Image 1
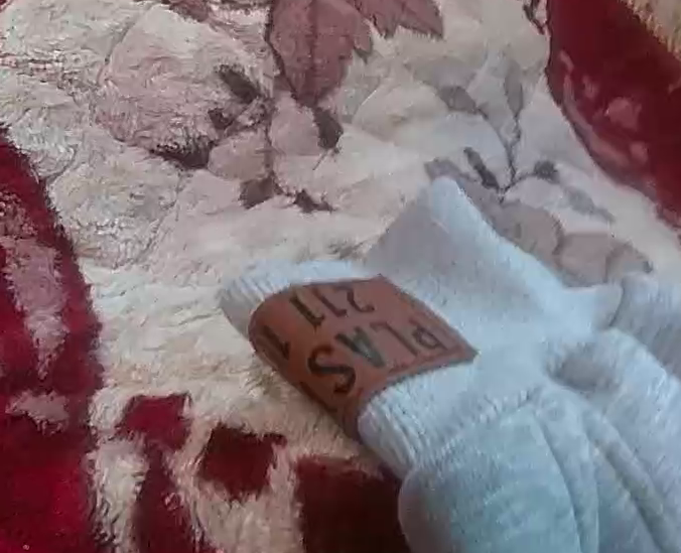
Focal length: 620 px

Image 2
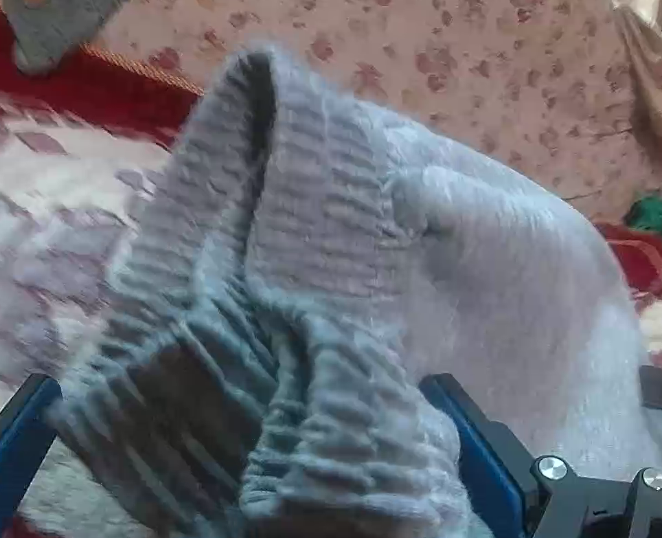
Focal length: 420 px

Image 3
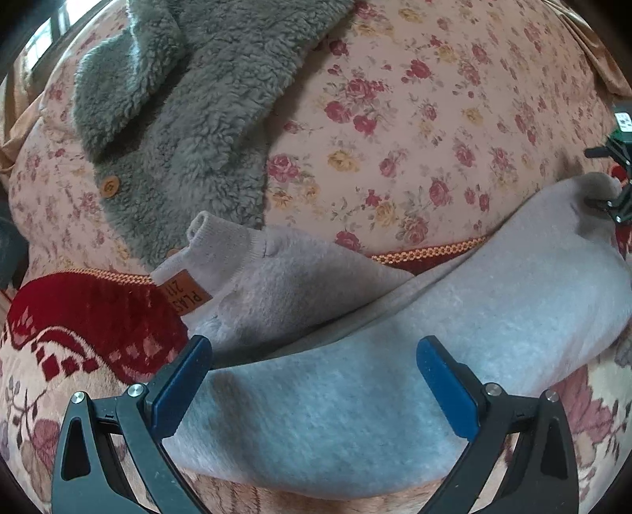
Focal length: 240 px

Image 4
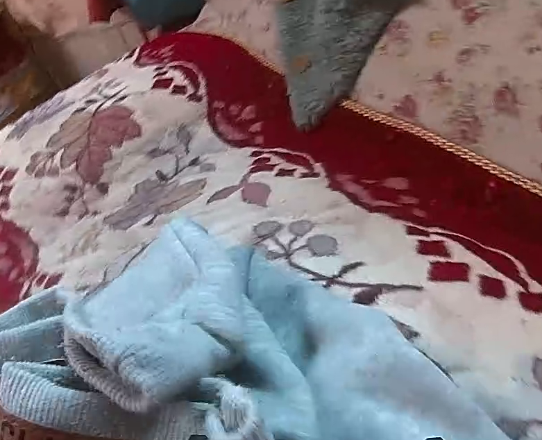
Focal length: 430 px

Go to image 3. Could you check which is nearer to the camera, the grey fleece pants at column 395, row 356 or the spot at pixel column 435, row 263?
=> The grey fleece pants at column 395, row 356, it seems.
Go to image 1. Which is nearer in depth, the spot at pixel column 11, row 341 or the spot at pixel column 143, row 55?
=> The spot at pixel column 11, row 341, I think.
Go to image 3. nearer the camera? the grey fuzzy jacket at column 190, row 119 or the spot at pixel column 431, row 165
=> The nearer one is the grey fuzzy jacket at column 190, row 119.
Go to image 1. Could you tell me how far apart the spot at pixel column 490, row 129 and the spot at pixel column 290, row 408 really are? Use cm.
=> Looks like 21.1 centimeters.
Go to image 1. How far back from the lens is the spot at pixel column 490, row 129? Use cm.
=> Its depth is about 31.6 centimeters.
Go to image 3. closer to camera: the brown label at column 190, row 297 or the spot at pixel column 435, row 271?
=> The brown label at column 190, row 297 sits closer.
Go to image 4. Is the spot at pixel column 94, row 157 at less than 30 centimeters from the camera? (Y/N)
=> N
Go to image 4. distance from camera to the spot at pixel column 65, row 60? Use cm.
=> 140.4 centimeters or so.
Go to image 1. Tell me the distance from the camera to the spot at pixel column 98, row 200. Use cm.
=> It's roughly 19.9 centimeters from the lens.
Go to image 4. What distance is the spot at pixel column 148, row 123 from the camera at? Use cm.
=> Maybe 58.5 centimeters.
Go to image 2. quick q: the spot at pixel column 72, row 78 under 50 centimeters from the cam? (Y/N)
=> Y
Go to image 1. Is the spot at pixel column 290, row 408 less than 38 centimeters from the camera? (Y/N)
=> Y
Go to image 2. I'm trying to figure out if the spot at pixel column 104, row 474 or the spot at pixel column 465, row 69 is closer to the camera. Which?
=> Pretty sure it's the spot at pixel column 104, row 474.
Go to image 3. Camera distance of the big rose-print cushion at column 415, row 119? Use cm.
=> Looks like 19.7 centimeters.
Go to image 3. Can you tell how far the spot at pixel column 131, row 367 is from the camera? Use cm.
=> Maybe 19.6 centimeters.
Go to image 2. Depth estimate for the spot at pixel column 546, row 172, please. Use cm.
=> Looks like 58.2 centimeters.
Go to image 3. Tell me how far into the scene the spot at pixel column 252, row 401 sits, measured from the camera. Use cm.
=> It's about 10.7 centimeters away.
